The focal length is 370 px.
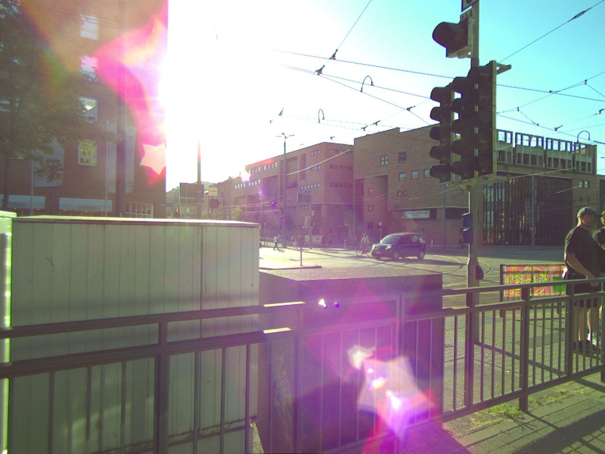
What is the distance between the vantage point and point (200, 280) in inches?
476

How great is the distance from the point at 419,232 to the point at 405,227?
2.80 m

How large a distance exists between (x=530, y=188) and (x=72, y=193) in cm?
7020

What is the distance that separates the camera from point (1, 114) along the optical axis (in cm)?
1144

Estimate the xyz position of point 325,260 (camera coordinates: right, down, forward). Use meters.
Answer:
(1.37, 1.90, 22.13)

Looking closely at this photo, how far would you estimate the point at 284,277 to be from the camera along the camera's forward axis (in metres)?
12.9

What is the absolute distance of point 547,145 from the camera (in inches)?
2907

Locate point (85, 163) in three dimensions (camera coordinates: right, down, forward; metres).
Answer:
(-14.70, -4.11, 24.70)

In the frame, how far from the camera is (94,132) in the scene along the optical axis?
12790 mm

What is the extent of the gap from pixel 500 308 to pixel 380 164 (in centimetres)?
6702

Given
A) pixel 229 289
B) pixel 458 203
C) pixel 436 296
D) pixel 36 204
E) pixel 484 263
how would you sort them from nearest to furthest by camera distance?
pixel 436 296 < pixel 229 289 < pixel 484 263 < pixel 36 204 < pixel 458 203

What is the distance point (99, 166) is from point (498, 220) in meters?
63.4

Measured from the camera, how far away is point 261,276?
13.5m

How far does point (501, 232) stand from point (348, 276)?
6205 cm

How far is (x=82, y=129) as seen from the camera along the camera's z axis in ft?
41.1

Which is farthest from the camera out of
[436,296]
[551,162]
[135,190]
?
[551,162]

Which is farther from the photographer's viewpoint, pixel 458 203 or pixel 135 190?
pixel 458 203

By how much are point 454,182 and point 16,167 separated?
1049 inches

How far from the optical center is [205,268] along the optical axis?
15.9 meters

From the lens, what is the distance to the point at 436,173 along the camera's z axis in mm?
5435

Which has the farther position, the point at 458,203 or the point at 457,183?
the point at 458,203

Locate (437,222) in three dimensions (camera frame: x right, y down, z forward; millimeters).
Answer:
(22789, -701, 63843)

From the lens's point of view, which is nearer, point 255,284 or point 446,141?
point 446,141
